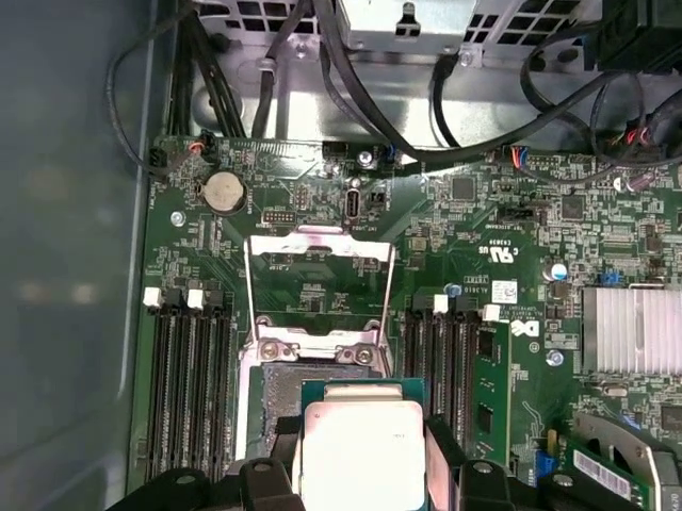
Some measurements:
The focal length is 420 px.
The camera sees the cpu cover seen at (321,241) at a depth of 21.4 centimeters.
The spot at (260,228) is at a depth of 21.8 centimeters.
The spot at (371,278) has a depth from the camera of 21.6 centimeters.
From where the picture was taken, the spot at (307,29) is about 22.9 centimeters away.
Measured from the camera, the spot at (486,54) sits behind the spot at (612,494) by 14.4 centimeters.
